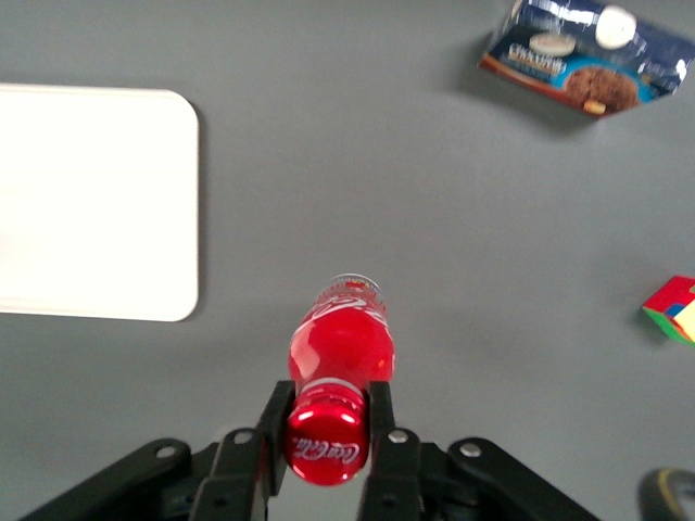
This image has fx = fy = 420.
How far is the point at (526, 229) from where the picture was taken, in centimeters?
Answer: roughly 49.4 centimetres
Need depth of the point at (19, 281) from the camera. Use centimeters.
Answer: roughly 50.8 centimetres
The point at (557, 505) — depth, in centimeters?
Answer: roughly 8.1 centimetres
How far away from the viewer does the point at (256, 295) sit, in centimeters?
Answer: roughly 50.7 centimetres
Report the depth difference of the point at (615, 267) with respect to the point at (609, 86). Use centimeters.
Answer: roughly 10.0 centimetres
Compute the depth of the point at (540, 242) in camera coordinates. Use centimeters.
Answer: roughly 49.6 centimetres
Compute the norm of the vector from the point at (256, 295) to the point at (19, 281). Use centimeters.
Answer: roughly 29.3 centimetres
Estimate the true distance between the point at (540, 242) and the point at (526, 229). Use centimeters.
Answer: roughly 2.3 centimetres
